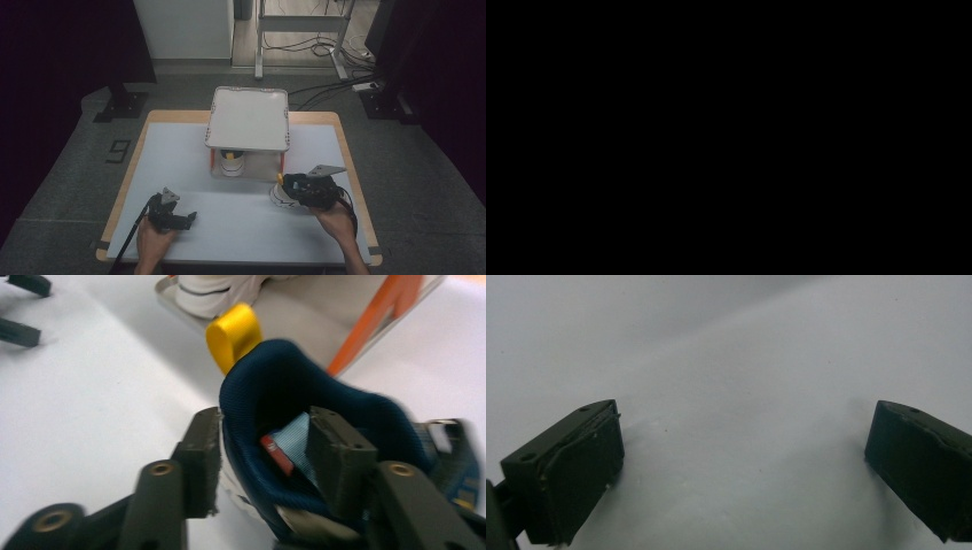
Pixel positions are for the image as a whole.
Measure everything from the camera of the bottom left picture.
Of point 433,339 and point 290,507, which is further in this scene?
point 433,339

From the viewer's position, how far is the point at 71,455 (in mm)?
204

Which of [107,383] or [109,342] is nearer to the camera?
[107,383]

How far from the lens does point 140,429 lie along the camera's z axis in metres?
0.211

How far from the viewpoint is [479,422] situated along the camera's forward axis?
0.190 m

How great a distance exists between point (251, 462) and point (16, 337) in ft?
0.989

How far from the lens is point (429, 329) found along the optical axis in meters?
0.242

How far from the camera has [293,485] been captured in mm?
97

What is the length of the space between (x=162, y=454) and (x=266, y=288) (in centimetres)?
22.1

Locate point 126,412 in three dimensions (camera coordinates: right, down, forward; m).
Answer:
(-0.103, 0.001, 0.220)

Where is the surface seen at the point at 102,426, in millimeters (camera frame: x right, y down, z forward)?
(-122, 13, 215)

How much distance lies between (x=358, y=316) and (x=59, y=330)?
0.333 m

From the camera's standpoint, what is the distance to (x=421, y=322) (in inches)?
9.75

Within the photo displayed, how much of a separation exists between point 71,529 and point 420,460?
113 mm

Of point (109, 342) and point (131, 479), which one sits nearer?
point (131, 479)

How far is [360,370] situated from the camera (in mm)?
224

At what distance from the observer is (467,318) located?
24.5cm
